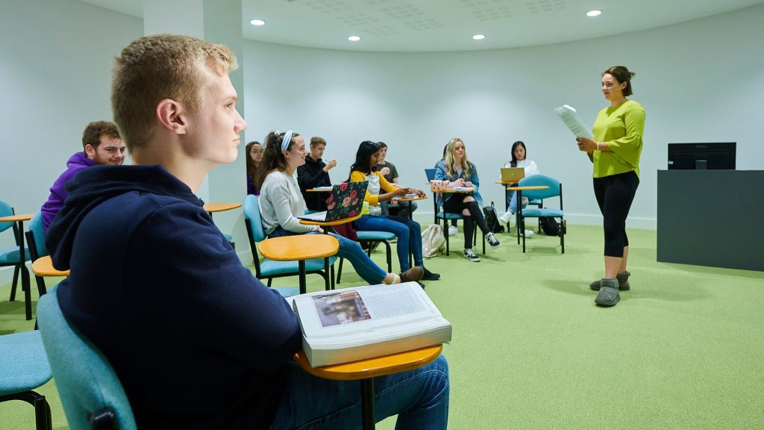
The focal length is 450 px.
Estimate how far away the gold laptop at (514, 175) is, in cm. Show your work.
Edge pixels: (500, 175), (525, 175)
Real size ≈ 32.6 cm
Size in pixels = 525 − 500 = 25 px
Distance from the camera = focal length × real size ÷ size in pixels = 450 × 32.6 ÷ 25 = 586.8 cm
